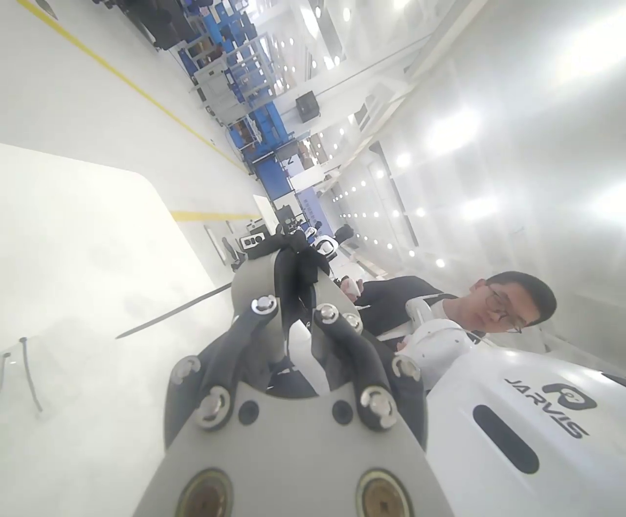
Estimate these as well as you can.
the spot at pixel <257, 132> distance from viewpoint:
17.3 feet.
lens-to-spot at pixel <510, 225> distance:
14.8 feet.
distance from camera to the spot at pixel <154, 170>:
6.3 feet.
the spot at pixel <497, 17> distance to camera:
11.8 feet.
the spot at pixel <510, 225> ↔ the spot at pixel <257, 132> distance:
19.4 feet.
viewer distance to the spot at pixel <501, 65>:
12.4 feet.
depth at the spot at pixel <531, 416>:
0.7 feet.
